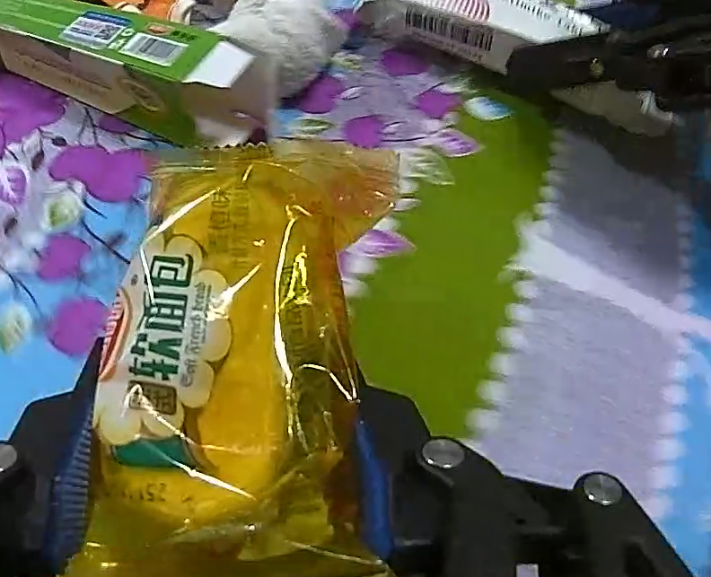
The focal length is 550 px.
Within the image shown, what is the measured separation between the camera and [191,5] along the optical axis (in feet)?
0.664

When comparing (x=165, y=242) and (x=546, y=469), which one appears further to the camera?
(x=546, y=469)

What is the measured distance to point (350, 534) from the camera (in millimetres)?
89

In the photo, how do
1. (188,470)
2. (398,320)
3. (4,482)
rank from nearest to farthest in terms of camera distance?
(4,482) → (188,470) → (398,320)

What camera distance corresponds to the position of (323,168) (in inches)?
4.72

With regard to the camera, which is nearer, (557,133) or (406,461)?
(406,461)

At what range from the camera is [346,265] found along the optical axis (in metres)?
0.157

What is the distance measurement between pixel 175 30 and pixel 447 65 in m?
0.117

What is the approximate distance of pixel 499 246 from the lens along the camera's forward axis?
0.167m

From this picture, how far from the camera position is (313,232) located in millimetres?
114

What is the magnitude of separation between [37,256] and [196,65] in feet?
0.253

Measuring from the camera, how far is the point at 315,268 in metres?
0.110

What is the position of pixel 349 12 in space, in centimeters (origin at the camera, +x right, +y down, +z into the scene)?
(0.2, -13.0, 24.1)

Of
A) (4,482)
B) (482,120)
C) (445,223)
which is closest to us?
(4,482)

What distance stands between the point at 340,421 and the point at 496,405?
5.7 cm

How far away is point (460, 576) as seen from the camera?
6.3cm

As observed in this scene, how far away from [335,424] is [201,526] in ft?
0.095

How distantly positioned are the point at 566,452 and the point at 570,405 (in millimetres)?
13

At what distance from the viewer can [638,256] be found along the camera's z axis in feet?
0.559

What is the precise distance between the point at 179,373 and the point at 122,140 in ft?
0.406

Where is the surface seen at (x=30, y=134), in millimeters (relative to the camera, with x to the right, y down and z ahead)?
(-122, -58, 178)

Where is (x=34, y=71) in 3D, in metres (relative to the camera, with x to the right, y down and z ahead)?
(-0.128, -0.088, 0.183)

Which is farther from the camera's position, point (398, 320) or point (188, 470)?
point (398, 320)
